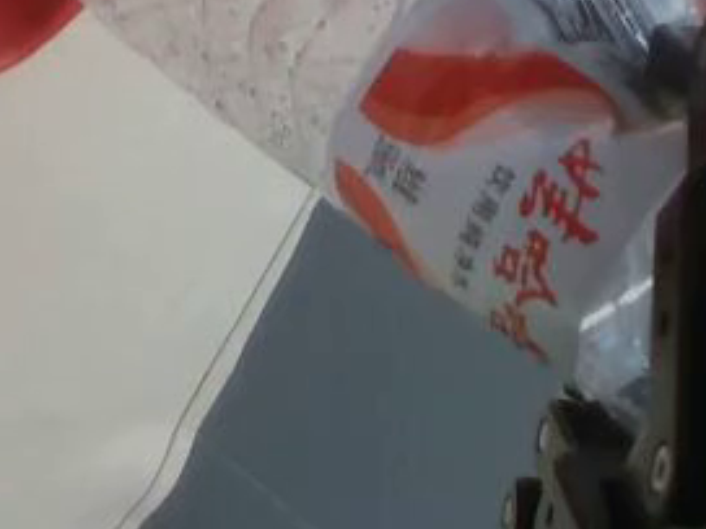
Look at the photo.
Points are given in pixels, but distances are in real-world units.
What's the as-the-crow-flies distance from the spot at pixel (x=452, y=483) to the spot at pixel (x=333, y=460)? Around 106 mm.
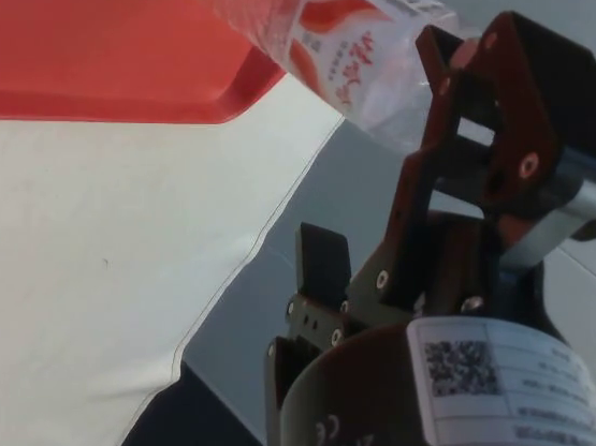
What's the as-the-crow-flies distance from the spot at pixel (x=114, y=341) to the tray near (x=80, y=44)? Around 390 mm.
